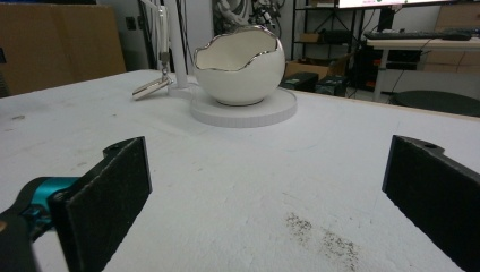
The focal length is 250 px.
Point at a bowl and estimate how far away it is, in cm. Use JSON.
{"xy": [222, 59], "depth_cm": 39.6}
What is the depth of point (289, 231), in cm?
16.8
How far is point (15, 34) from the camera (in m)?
1.241
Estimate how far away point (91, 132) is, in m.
0.332
